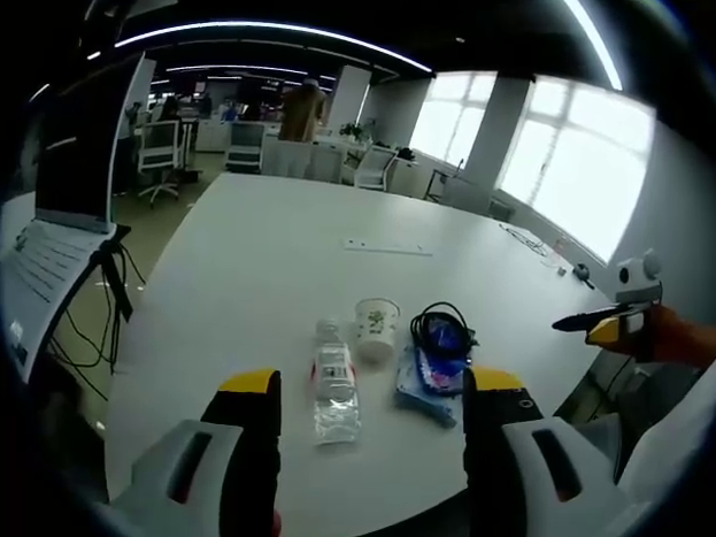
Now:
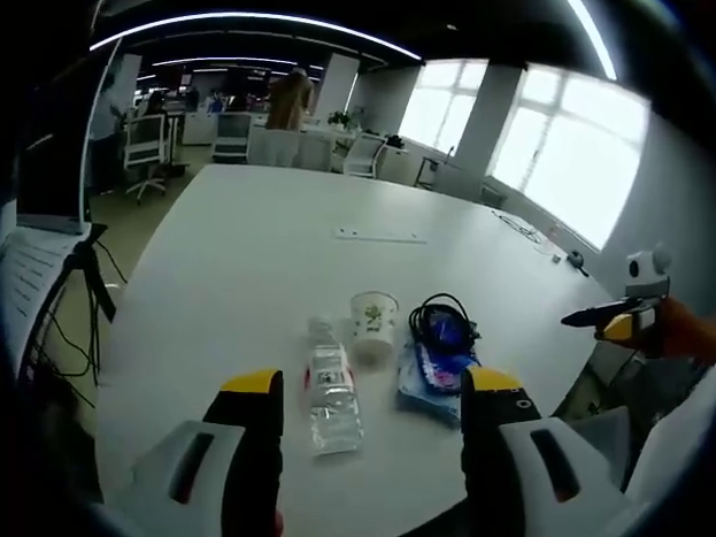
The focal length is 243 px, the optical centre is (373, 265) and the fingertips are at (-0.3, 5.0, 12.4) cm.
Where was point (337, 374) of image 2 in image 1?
[340, 369]
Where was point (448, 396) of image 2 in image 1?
[444, 396]
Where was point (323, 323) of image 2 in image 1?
[330, 325]
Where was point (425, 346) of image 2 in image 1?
[424, 350]
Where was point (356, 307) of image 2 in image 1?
[361, 312]
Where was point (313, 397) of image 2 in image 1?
[317, 389]
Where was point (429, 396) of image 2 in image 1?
[425, 395]
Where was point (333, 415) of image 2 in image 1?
[335, 407]
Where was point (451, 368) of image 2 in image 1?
[447, 371]
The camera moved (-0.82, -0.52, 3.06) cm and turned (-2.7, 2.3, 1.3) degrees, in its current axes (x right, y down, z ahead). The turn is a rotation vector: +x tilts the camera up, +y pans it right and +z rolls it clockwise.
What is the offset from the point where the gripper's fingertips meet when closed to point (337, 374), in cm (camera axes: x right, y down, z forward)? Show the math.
Match in image 1: (340, 369)
Lens distortion: small
With the camera's turn undone = (340, 369) rotated by (2.7, -2.3, -1.3) degrees = (333, 357)
Disparity in y = 357 - 374 = -17 px
Pixels from centre = 357 - 265 = 92 px
Depth = (focal length × move down - pixels from centre × move ahead) / disparity = (243 × (-0.52) - 92 × 3.06) / (-17) = (-126.36 - 281.52) / (-17) = -407.88 / (-17) = 24.0 cm
Right of the camera ≈ -3.9 cm
Down from the camera ≈ 11.7 cm
From the fingertips = (right, down, depth) - fingertips = (-3.9, 11.7, 24.0) - (-0.3, 5.0, 12.4) = (-3.6, 6.7, 11.6) cm
Between the fingers? no
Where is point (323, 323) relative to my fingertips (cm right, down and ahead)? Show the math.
Match in image 1: (330, 325)
Lens distortion: small
With the camera's turn undone = (330, 325) rotated by (2.7, -2.3, -1.3) degrees = (322, 314)
Disparity in y = 314 - 323 = -9 px, too small to triangulate
Estimated depth ≈ 31.4 cm
Right of the camera ≈ -6.7 cm
Down from the camera ≈ 7.8 cm
From the fingertips = (right, down, depth) - fingertips = (-6.7, 7.8, 31.4) - (-0.3, 5.0, 12.4) = (-6.4, 2.8, 19.0) cm
Between the fingers? no
